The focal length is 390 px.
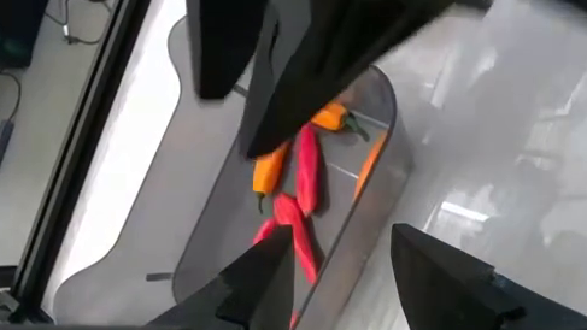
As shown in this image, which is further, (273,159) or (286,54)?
(273,159)

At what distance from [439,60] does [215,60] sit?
0.15 meters

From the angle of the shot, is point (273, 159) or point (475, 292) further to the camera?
point (273, 159)

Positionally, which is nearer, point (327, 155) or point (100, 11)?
point (327, 155)

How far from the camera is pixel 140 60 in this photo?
352mm

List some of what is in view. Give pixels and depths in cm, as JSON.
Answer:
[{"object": "red pepper", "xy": [299, 188], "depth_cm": 24.3}]

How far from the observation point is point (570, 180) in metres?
0.19

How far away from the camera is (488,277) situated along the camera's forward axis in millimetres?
71

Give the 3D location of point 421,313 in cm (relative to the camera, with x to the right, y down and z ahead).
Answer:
(2.7, 3.2, 8.2)

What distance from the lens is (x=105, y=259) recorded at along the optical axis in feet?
0.79

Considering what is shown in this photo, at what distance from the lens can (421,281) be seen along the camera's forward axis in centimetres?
8.1

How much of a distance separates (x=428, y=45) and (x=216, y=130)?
0.479 ft

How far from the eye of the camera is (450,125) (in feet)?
0.72

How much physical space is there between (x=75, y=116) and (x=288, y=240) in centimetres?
33.1

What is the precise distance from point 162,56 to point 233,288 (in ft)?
1.02

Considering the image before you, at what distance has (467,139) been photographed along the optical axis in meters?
0.21

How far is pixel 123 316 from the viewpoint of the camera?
0.25 meters

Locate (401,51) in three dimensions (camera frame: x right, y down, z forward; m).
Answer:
(0.067, -0.070, 0.240)
